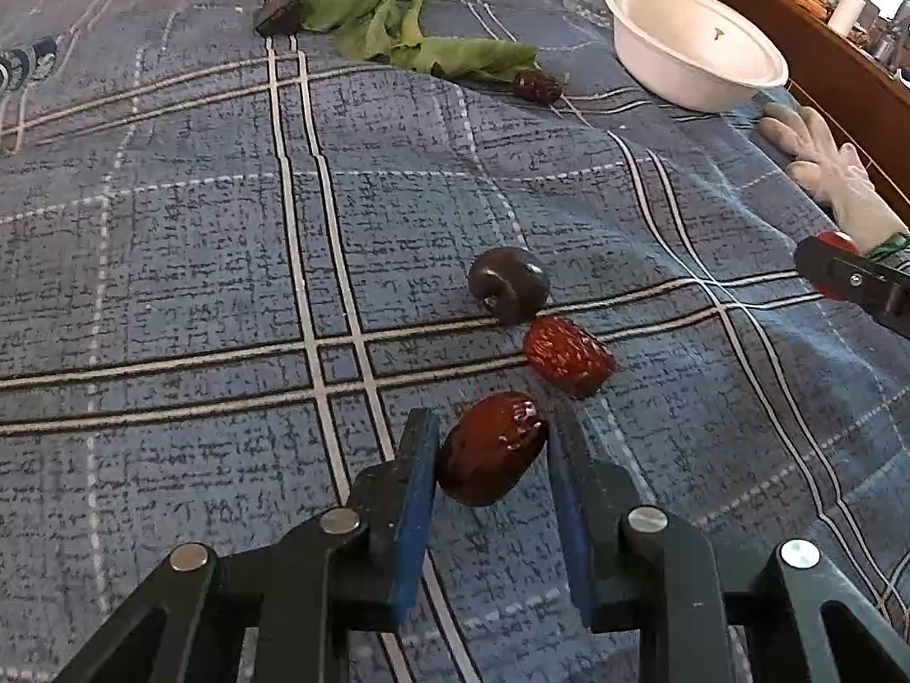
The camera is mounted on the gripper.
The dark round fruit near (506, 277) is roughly 25 mm across.
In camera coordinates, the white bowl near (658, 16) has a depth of 348 mm.
